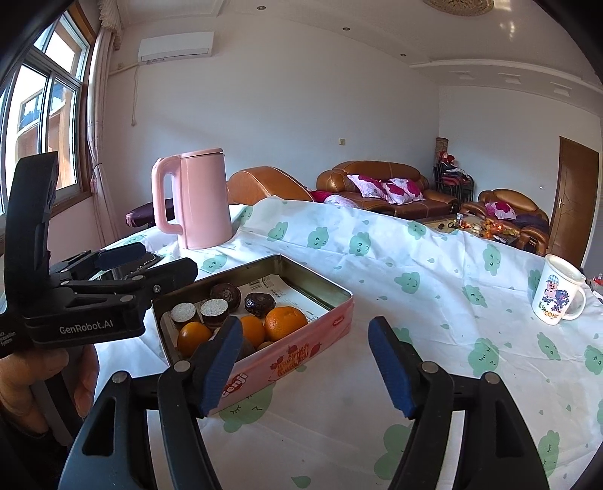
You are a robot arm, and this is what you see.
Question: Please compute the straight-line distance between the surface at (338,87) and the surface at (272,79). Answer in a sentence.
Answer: The real-world distance between the surface at (338,87) and the surface at (272,79) is approximately 94 cm.

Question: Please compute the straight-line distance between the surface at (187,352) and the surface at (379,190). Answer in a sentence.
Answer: The real-world distance between the surface at (187,352) and the surface at (379,190) is approximately 260 cm.

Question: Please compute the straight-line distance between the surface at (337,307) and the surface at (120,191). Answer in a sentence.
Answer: The real-world distance between the surface at (337,307) and the surface at (120,191) is approximately 253 cm.

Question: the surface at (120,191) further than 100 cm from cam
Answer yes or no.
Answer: Yes.

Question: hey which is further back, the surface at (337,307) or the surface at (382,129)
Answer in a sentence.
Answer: Of the surface at (337,307) and the surface at (382,129), the more remote from the camera is the surface at (382,129).

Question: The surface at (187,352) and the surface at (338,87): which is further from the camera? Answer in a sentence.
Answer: Depth comparison of the surface at (187,352) and the surface at (338,87): the farther is the surface at (338,87).

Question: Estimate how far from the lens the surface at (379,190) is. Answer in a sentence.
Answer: In camera coordinates, the surface at (379,190) has a depth of 245 cm.

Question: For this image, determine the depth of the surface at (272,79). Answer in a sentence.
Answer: Along the camera's viewing axis, the surface at (272,79) is 205 cm out.

